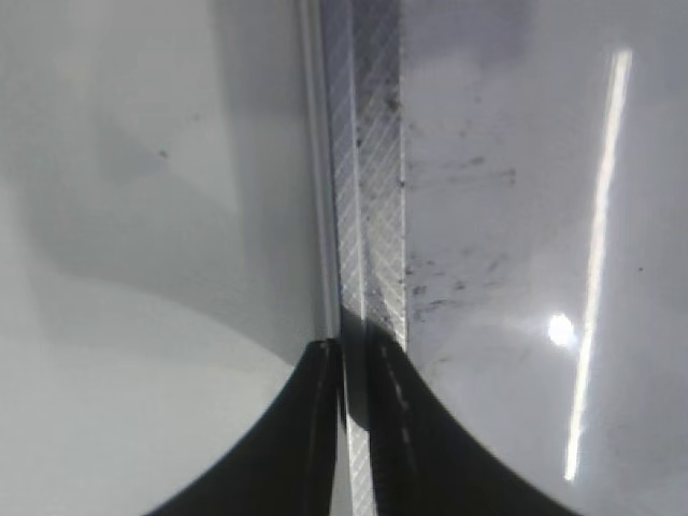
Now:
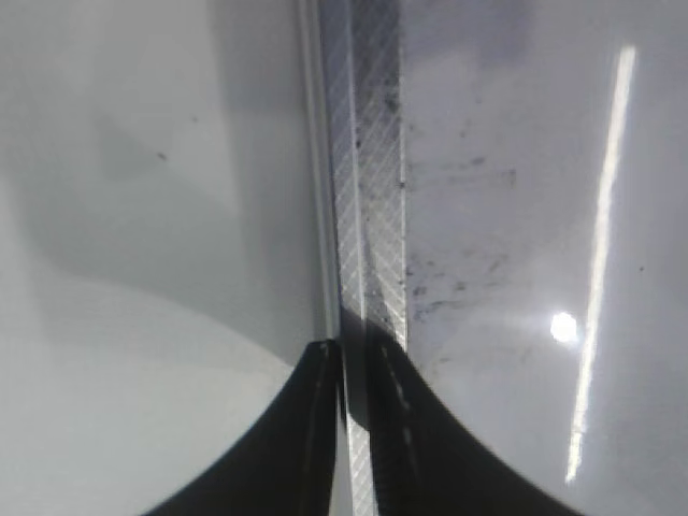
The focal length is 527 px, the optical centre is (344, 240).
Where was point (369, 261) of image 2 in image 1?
[369, 260]
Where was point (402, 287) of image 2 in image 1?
[402, 286]
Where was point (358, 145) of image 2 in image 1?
[359, 144]
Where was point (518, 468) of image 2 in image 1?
[515, 466]
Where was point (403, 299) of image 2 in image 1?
[403, 298]
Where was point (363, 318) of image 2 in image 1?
[363, 317]
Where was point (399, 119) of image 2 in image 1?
[399, 119]
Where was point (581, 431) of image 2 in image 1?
[579, 432]
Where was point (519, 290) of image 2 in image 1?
[516, 290]
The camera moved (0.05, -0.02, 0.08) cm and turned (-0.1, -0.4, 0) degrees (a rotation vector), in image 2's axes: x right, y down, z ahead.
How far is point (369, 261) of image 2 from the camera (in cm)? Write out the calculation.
In image 1: (369, 260)
Lens distortion: small
Corrected for the turn = (369, 260) rotated by (0.1, 0.4, 0) degrees = (373, 259)
Shift in x = 373 − 369 = 4 px, too small to triangulate
Depth by eye ≈ 11.2 cm
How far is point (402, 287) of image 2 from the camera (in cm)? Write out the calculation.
In image 1: (402, 286)
Lens distortion: small
Corrected for the turn = (402, 286) rotated by (0.1, 0.4, 0) degrees = (406, 285)
Shift in x = 406 − 402 = 4 px, too small to triangulate
Depth by eye ≈ 11.7 cm
